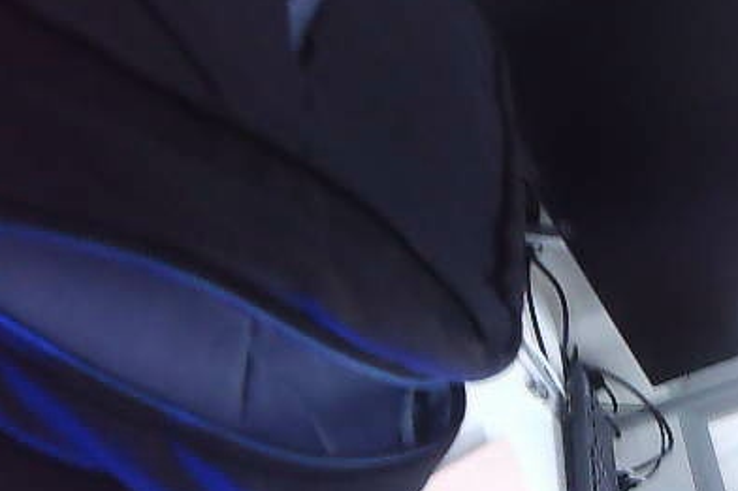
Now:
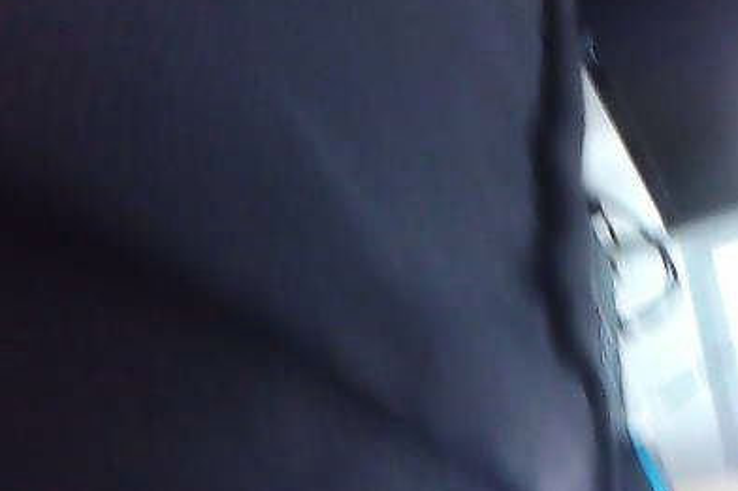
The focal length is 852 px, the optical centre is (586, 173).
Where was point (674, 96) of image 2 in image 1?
[643, 263]
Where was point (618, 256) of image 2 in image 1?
[619, 423]
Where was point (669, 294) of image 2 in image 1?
[666, 454]
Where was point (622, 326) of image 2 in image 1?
[621, 479]
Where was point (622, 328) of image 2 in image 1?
[621, 481]
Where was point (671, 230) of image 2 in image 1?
[656, 383]
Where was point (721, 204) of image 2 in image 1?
[695, 357]
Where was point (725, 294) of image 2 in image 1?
[718, 454]
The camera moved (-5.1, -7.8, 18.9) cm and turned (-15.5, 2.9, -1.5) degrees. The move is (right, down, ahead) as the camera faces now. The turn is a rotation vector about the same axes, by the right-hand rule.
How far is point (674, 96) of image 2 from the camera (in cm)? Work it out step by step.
Match in image 1: (643, 263)
Lens distortion: small
Corrected for the turn = (643, 263) rotated by (15.5, -2.9, 1.5) degrees = (600, 32)
Disparity in x = 600 - 674 = -74 px
Pixels from centre = 600 - 586 = 14 px
Depth = (focal length · move right - pixels from centre · move ahead) / disparity = (852 · (-5.1) - 14 · 18.9) / (-74) = (-4345.2 - 264.6) / (-74) = -4609.8 / (-74) = 62.3 cm
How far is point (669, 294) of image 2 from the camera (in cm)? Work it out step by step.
Match in image 1: (666, 454)
Lens distortion: small
Corrected for the turn = (666, 454) rotated by (15.5, -2.9, 1.5) degrees = (615, 215)
Disparity in y = 215 - 294 = -79 px
Pixels from centre = 215 - 173 = 42 px
Depth = (focal length · move down - pixels from centre · move ahead) / disparity = (852 · (-7.8) - 42 · 18.9) / (-79) = (-6645.6 - 793.8) / (-79) = -7439.4 / (-79) = 94.2 cm
